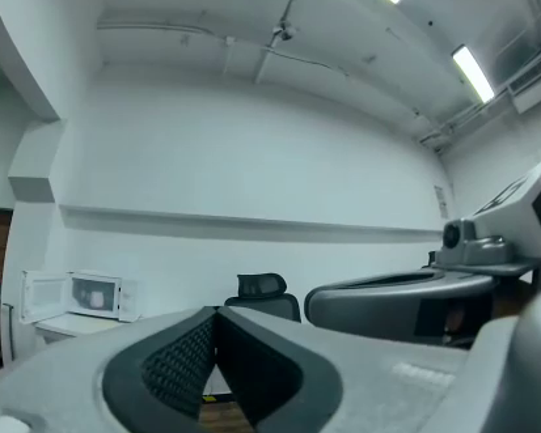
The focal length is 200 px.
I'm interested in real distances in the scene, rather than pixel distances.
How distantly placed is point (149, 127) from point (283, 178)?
1248 millimetres

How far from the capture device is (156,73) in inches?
59.75

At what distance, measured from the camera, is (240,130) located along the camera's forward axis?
1.723 m

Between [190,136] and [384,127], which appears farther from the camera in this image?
[384,127]

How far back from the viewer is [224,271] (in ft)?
4.904

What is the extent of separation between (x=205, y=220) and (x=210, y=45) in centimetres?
176.1

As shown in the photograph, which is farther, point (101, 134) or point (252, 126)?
point (252, 126)

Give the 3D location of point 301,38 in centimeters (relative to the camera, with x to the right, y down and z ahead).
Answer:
(44.1, -188.8, 172.9)

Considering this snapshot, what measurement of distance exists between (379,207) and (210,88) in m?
2.252

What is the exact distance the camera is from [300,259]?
181.0cm

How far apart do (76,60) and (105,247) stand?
1.625 metres

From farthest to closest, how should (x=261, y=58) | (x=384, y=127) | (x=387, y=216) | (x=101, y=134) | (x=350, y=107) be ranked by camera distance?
(x=384, y=127), (x=350, y=107), (x=387, y=216), (x=261, y=58), (x=101, y=134)

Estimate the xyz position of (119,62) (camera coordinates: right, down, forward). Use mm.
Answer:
(-1502, -1696, 1364)

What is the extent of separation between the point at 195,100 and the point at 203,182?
2.944 ft

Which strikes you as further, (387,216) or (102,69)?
(387,216)

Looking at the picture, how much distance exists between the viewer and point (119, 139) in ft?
4.004

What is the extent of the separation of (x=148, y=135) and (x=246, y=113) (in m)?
0.972

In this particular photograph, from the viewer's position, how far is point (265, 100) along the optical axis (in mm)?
1978

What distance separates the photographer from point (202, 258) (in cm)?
144.6

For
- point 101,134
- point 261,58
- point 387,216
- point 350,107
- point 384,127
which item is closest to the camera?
point 101,134

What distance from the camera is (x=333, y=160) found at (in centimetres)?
212.1

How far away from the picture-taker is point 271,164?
1.757 metres

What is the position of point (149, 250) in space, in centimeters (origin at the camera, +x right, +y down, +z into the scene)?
(-89.0, 26.6, 128.4)
